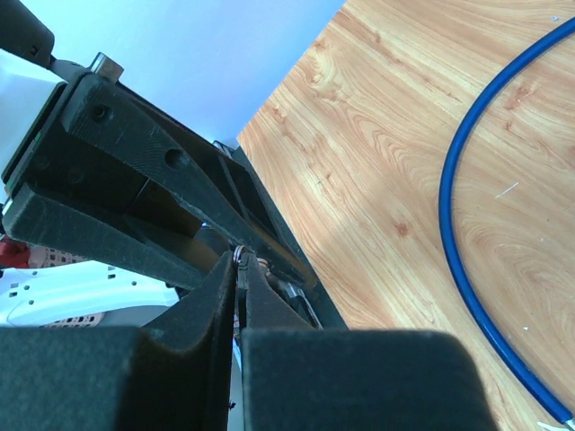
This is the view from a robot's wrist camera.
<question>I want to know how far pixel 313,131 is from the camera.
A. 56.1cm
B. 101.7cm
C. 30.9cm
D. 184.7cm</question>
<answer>A. 56.1cm</answer>
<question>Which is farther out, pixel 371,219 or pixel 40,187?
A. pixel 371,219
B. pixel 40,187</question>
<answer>A. pixel 371,219</answer>
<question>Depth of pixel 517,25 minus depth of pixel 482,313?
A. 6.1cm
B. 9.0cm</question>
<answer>A. 6.1cm</answer>
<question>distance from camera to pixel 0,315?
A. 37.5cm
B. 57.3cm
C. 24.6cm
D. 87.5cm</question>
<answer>A. 37.5cm</answer>
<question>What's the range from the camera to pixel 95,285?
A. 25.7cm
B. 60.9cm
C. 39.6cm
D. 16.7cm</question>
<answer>C. 39.6cm</answer>
